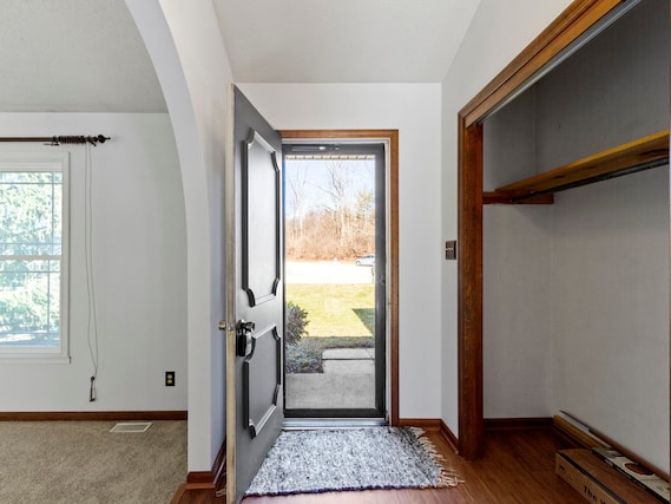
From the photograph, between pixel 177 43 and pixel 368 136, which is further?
pixel 368 136

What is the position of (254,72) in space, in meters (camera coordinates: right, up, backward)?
(-0.53, 1.17, -2.31)

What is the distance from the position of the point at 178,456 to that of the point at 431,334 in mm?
1780

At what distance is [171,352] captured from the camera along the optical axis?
263 centimetres

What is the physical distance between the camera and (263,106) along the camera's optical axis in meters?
2.41

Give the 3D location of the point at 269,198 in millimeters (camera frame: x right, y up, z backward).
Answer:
(-388, 311, -2071)

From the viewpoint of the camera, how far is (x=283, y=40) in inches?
82.3

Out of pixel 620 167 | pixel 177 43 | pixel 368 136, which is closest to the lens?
pixel 177 43

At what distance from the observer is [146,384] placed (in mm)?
2621

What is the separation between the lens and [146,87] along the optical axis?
2378 millimetres

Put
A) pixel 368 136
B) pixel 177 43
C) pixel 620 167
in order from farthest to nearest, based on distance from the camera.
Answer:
pixel 368 136, pixel 620 167, pixel 177 43

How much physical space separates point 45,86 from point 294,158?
5.63 feet

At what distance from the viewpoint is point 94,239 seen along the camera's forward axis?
2601 millimetres

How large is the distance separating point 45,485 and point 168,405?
84 centimetres

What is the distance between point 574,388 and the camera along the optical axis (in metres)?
2.32

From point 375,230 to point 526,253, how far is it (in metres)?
1.03

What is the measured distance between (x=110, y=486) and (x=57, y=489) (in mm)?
272

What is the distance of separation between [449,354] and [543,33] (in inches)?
68.6

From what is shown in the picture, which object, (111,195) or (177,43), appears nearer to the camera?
(177,43)

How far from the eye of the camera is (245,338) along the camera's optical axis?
1.64m

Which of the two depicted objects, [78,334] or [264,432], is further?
[78,334]

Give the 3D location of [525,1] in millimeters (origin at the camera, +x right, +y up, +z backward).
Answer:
(794, 1048, -1521)

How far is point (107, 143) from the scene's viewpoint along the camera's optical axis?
2.60 meters
